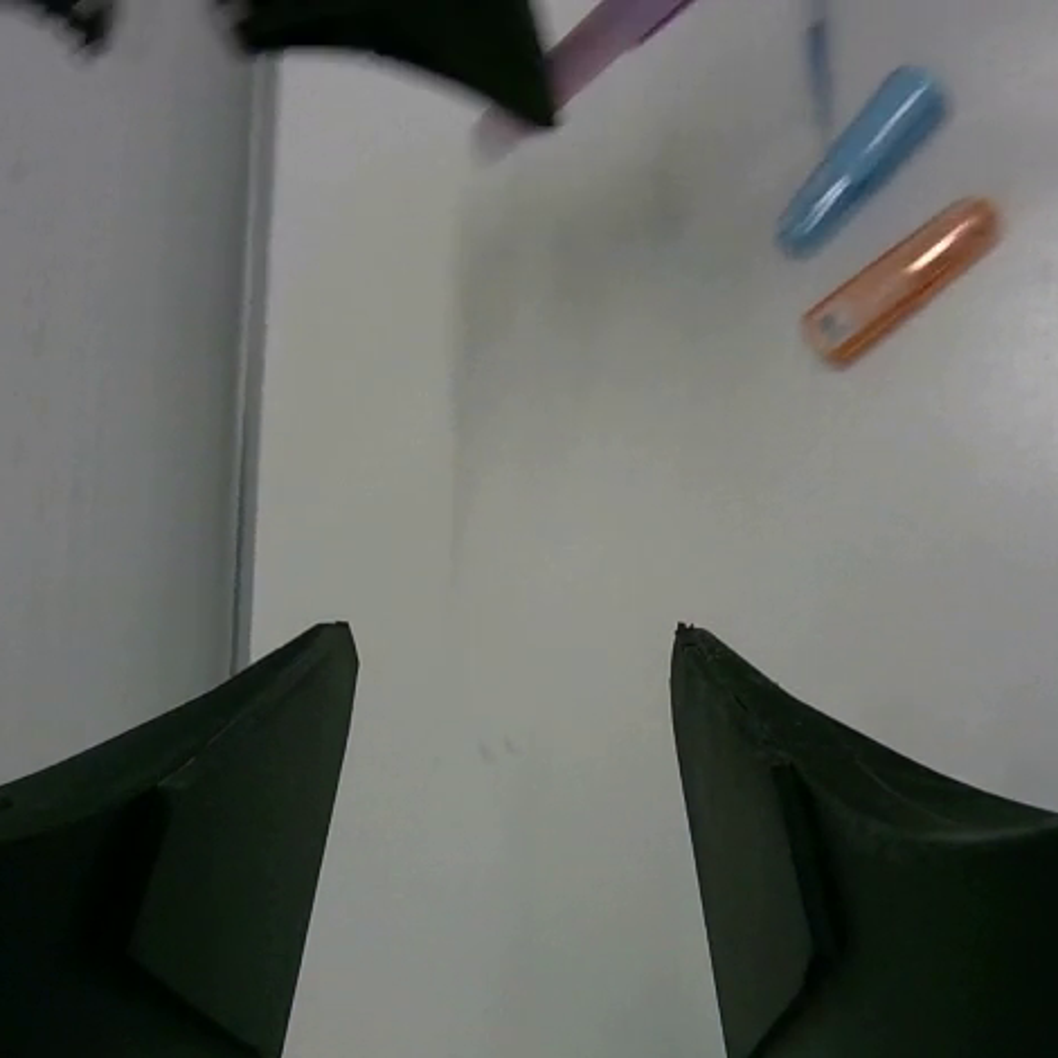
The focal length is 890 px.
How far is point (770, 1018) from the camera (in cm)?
8.8
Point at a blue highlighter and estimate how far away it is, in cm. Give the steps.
Location: (903, 111)
Edges: (835, 141), (881, 185)
Span in the image = √((881 − 835)² + (185 − 141)²) = 64 px
True span ≈ 2.7 cm
Depth = focal length × true span / span in the image = 890 × 2.7 / 64 = 37.5 cm
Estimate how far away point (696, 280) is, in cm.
42.6
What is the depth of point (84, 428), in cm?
58.8
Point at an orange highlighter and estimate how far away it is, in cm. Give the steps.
Location: (937, 253)
Edges: (885, 253), (924, 303)
Span in the image = √((924 − 885)² + (303 − 253)²) = 63 px
True span ≈ 2.6 cm
Depth = focal length × true span / span in the image = 890 × 2.6 / 63 = 36.7 cm
